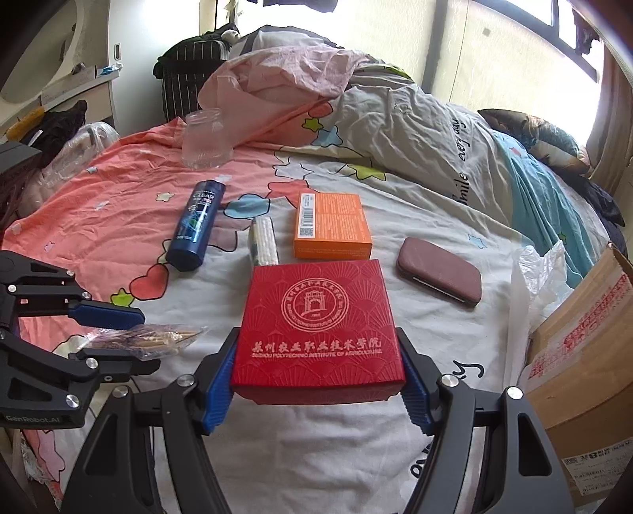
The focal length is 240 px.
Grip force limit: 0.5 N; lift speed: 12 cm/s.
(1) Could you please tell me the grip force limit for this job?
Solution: 0.5 N
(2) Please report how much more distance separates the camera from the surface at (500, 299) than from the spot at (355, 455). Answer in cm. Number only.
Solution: 10.1
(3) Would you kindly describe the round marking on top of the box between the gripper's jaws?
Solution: A circular emblem with a gate-like building
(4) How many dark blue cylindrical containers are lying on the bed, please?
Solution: One
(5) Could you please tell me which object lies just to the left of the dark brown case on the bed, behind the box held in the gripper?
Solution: An orange box
